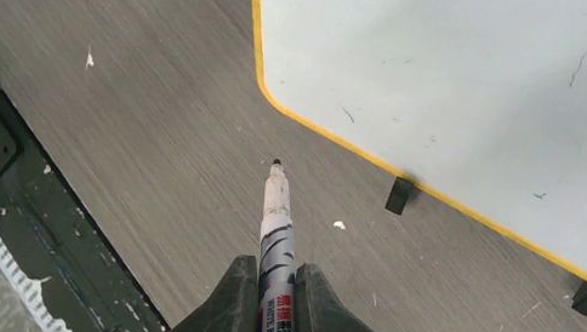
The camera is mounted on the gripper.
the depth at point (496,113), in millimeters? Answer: 288 mm.
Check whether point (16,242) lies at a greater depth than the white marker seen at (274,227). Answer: Yep.
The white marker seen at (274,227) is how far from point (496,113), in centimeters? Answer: 18.4 cm.
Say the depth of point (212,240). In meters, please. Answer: 0.458 m.
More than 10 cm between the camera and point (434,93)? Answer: Yep.
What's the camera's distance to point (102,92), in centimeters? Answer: 49.2 cm.
